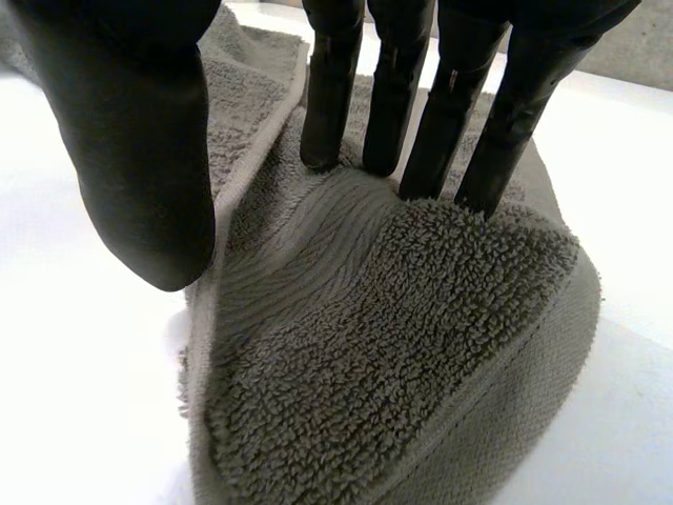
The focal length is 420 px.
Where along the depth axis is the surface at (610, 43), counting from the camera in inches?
21.1 in
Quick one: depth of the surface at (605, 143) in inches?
11.8 in
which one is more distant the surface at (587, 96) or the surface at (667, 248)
the surface at (587, 96)
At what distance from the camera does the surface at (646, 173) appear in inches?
10.3 in
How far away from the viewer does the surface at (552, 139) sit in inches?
11.7 in
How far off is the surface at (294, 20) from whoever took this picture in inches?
26.7 in
